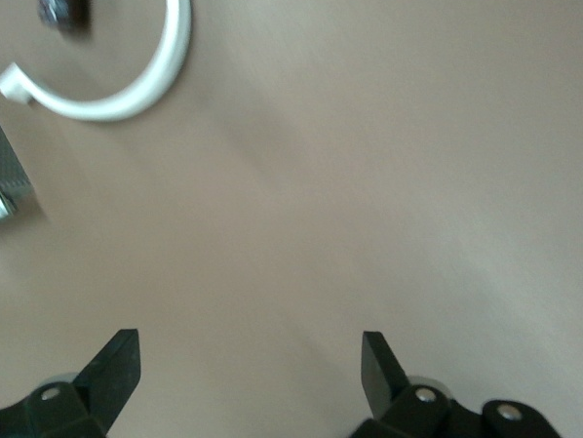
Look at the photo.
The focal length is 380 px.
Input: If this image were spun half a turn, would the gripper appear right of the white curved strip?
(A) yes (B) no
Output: (B)
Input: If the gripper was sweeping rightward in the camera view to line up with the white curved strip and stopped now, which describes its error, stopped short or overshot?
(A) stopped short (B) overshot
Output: (B)
